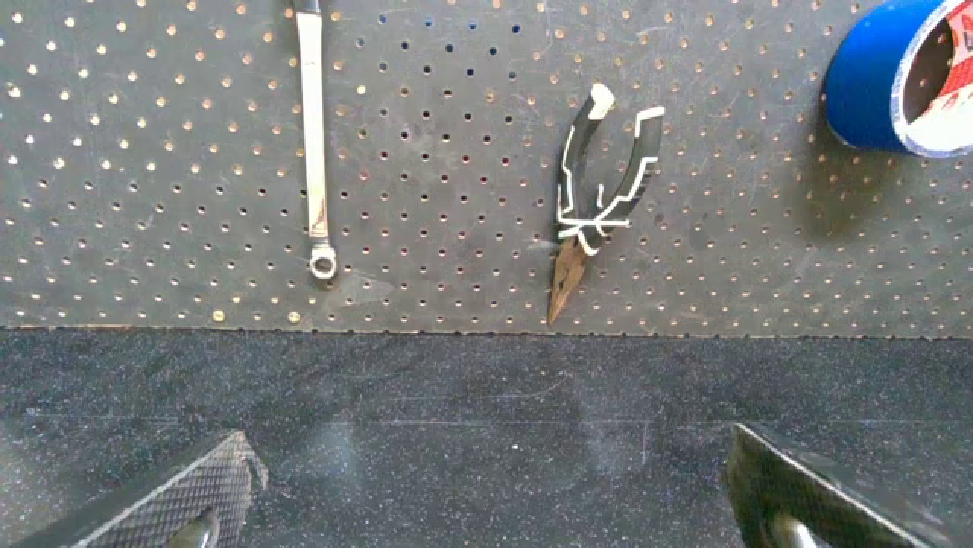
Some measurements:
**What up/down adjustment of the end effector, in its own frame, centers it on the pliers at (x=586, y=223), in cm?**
4.1 centimetres down

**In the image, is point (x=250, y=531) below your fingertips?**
Yes

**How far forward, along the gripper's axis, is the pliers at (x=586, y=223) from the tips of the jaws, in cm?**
Approx. 24.3 centimetres

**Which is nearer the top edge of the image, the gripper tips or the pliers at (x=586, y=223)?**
The pliers at (x=586, y=223)

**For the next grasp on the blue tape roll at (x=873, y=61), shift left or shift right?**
Right

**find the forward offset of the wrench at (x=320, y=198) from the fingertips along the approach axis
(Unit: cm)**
Approx. 22.8 centimetres

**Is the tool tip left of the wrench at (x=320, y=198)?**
No

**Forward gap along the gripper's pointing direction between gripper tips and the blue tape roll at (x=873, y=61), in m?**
Approx. 0.252 metres

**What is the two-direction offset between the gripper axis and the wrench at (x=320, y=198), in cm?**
11.5 centimetres to the left; 2.3 centimetres down

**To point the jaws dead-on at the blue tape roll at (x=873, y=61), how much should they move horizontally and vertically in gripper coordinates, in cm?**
21.4 centimetres to the right; 5.9 centimetres up

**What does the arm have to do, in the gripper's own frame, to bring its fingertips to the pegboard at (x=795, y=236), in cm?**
21.8 centimetres to the right; 6.1 centimetres down; 27.9 centimetres forward

